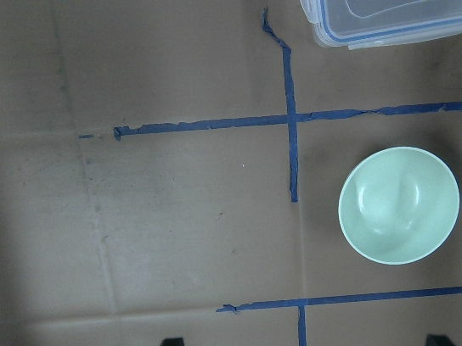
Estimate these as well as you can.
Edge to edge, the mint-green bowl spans thirteen centimetres.
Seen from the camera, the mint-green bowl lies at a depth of forty-nine centimetres.
